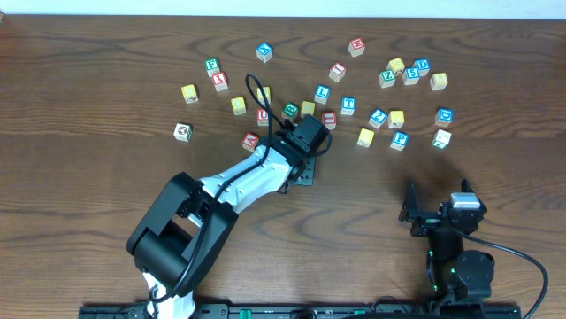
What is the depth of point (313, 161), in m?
0.83
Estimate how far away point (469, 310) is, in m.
0.64
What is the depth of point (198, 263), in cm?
46.0
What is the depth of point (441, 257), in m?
0.68
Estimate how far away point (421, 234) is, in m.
0.74
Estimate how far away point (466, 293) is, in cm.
59.0
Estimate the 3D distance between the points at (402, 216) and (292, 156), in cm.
24.6
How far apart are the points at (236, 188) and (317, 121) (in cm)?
24.9
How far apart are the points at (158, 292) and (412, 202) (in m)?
0.45
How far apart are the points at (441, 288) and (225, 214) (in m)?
0.41
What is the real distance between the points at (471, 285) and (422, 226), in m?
0.14
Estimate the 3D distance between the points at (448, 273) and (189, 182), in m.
0.42
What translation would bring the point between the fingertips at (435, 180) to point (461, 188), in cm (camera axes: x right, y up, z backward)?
4.8, -1.5, 0.2
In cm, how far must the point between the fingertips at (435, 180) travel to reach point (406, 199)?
6.7
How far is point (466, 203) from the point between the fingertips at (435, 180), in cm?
7.0
